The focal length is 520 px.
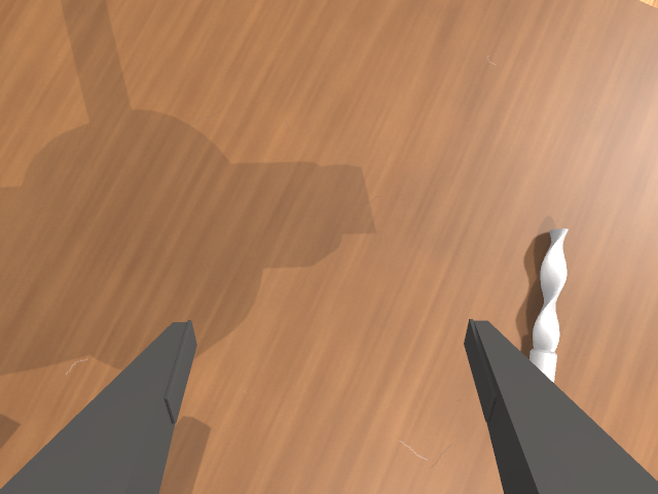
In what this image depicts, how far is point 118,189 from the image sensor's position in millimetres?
207

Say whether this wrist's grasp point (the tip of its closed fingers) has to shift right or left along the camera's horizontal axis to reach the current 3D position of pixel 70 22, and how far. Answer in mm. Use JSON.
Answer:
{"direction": "left", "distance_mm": 108}

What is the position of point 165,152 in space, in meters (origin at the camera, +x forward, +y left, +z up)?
(0.210, 0.066, 0.038)

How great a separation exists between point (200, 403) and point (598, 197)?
0.593 feet

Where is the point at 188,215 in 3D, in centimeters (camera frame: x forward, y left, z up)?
(20.7, 5.6, 1.3)

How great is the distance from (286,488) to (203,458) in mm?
33

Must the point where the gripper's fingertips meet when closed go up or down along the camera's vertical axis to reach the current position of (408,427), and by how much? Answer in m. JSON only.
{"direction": "down", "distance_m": 0.049}

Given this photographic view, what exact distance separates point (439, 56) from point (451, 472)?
6.66 inches

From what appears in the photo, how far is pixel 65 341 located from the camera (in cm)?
19.8

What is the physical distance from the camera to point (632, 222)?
214 mm

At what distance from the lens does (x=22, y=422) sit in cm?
19.3

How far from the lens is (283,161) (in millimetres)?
211

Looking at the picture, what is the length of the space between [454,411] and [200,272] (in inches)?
4.44

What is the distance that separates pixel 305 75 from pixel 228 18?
1.63 inches

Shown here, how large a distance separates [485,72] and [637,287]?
0.357ft

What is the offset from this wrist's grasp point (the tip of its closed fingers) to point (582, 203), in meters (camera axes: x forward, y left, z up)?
(0.088, -0.105, 0.039)

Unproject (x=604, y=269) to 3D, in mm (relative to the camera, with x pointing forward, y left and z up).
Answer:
(211, -112, -9)

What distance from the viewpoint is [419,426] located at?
199 mm

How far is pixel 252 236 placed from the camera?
0.207 metres

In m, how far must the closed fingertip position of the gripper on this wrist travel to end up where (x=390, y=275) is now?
0.085

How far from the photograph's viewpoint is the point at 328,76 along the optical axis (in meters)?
0.217

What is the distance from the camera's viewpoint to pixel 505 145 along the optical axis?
8.52 inches
